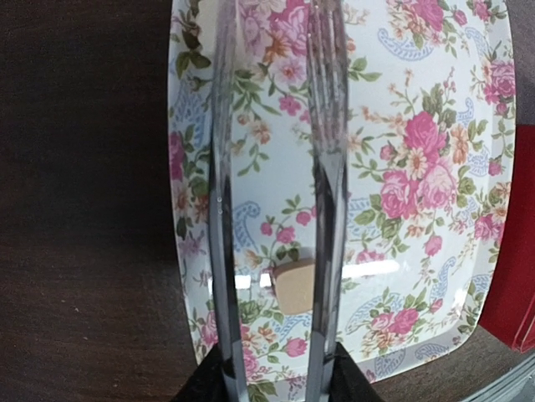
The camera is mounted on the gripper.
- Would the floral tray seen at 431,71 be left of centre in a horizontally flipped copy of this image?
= yes
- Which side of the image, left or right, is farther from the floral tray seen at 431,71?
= left
